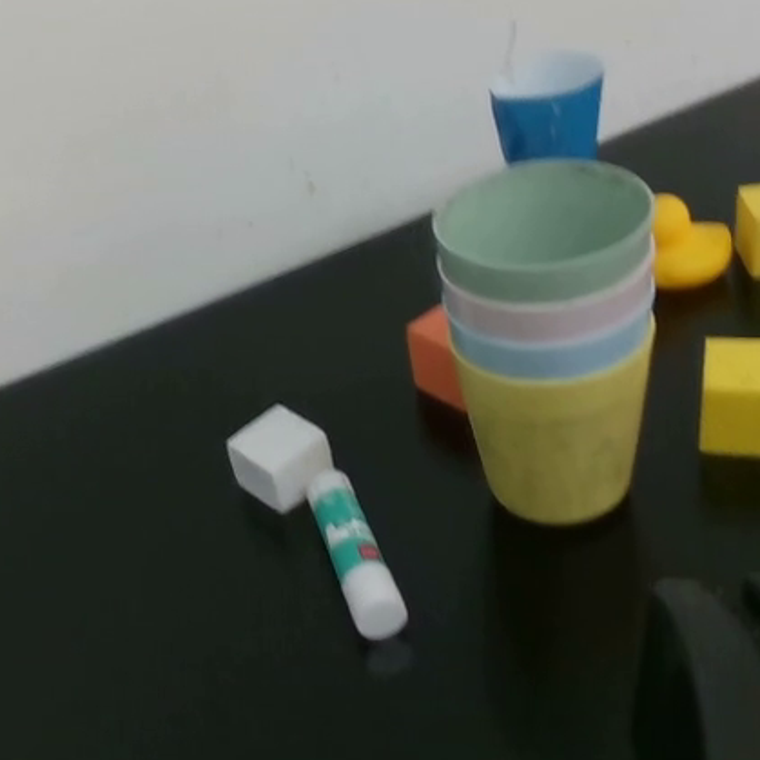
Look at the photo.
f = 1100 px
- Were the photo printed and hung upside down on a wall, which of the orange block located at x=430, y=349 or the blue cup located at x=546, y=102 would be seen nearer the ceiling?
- the orange block
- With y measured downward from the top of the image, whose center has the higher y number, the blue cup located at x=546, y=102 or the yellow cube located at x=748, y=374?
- the yellow cube
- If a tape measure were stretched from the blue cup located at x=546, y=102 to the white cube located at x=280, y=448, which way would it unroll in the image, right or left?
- left
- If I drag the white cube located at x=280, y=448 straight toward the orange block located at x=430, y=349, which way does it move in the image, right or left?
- right
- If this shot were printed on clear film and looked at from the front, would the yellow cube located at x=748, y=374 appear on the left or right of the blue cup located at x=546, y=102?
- right
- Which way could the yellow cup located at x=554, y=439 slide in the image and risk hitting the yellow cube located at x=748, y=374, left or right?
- right
